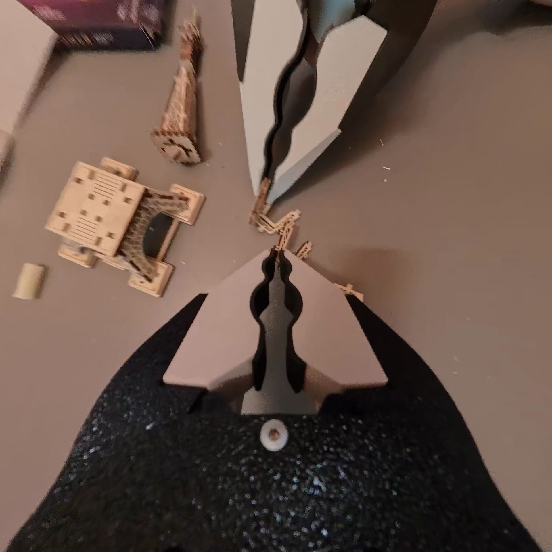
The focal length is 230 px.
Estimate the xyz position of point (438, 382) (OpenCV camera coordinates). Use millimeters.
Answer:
(45, 30, 64)

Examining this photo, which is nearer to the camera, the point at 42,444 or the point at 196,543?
the point at 196,543

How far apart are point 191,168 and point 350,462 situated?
0.652 ft

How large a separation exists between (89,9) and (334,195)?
0.768 ft

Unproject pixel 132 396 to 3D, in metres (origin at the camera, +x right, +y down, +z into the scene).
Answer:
(-0.038, 0.032, 0.061)

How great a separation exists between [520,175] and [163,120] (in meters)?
0.26

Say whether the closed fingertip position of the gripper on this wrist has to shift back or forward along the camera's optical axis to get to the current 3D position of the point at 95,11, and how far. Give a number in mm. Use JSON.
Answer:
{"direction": "forward", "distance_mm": 23}

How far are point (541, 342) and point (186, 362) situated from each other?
0.746 ft

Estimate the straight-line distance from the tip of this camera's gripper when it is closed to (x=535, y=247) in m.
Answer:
0.19

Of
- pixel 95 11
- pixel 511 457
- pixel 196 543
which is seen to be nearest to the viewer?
pixel 196 543

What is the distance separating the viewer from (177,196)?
6.44 inches

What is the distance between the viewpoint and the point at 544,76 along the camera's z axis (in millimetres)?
178

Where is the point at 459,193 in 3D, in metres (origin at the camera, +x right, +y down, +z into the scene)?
(0.136, -0.061, 0.172)

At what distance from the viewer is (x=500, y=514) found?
0.04 meters

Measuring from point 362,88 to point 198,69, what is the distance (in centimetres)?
14.8

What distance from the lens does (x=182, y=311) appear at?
0.289 feet

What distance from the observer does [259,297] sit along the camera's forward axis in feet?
0.33

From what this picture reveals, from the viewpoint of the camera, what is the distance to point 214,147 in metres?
0.18

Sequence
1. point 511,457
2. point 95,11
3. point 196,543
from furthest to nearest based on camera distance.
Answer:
point 95,11, point 511,457, point 196,543

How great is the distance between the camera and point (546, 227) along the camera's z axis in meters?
0.17

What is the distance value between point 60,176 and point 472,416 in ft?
1.15

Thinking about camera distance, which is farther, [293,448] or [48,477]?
[48,477]

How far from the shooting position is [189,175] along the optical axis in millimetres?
181

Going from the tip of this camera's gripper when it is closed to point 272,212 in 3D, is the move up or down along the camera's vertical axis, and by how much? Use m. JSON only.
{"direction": "up", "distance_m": 0.033}

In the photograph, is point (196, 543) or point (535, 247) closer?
point (196, 543)

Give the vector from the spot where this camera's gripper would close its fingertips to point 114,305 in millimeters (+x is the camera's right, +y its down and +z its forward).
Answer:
(-120, 36, 20)

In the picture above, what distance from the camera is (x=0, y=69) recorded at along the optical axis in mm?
172
